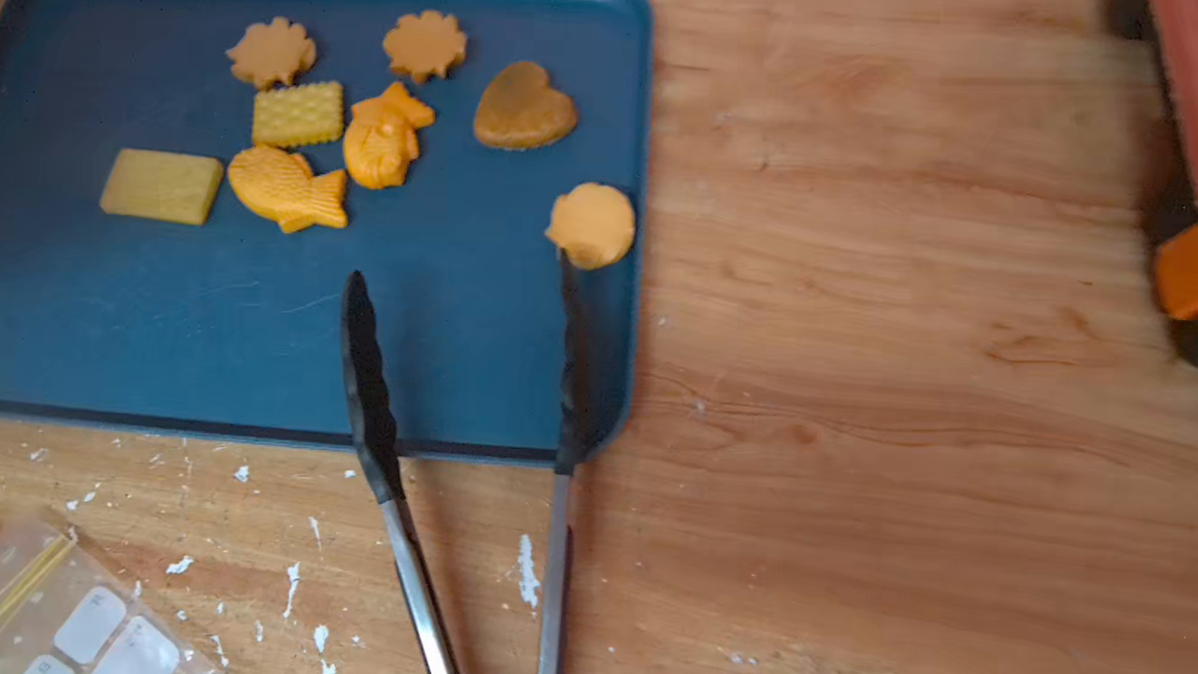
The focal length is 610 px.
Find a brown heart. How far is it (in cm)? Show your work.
Location: (524, 115)
Opposite edges: (487, 145), (552, 87)
Size in the image = sqrt((552 - 487)^2 + (145 - 87)^2) = 87 px
Actual size ≈ 4.5 cm
Depth = focal length * actual size / size in the image = 610 * 4.5 / 87 = 31.6 cm
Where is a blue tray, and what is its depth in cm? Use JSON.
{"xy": [42, 308], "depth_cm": 30.7}
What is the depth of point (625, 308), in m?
0.29
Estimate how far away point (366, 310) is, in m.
0.27
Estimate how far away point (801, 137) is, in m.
0.33
